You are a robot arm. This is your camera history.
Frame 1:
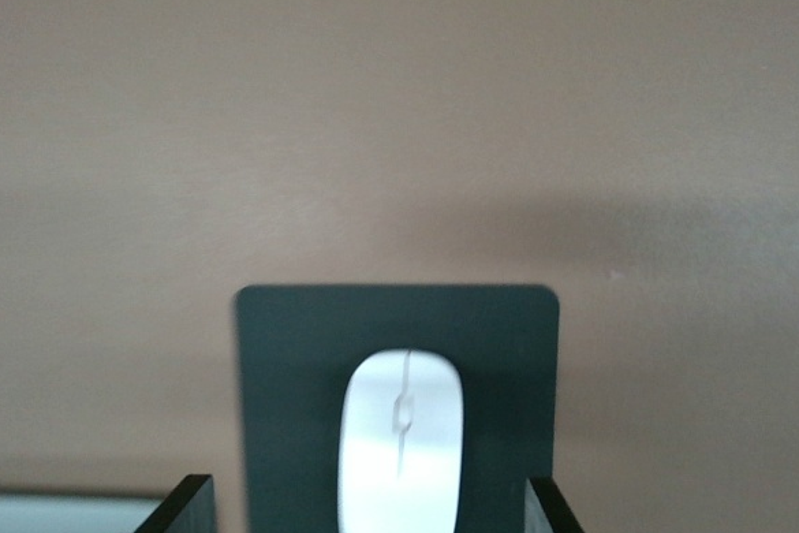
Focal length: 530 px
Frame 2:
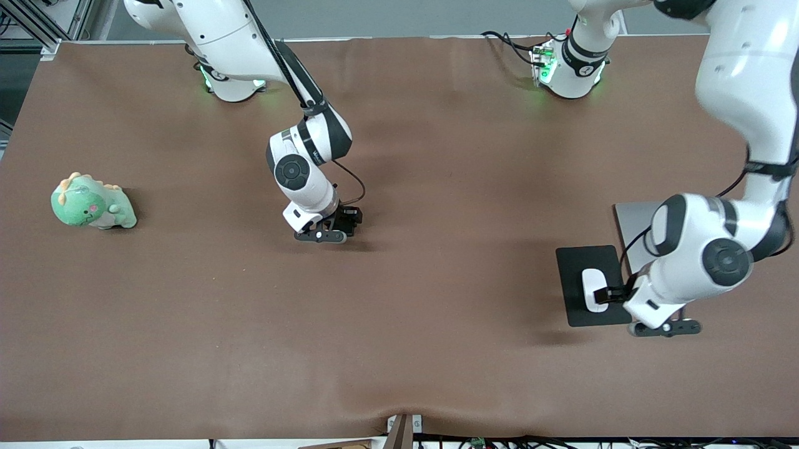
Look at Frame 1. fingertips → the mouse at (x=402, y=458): 9.6 centimetres
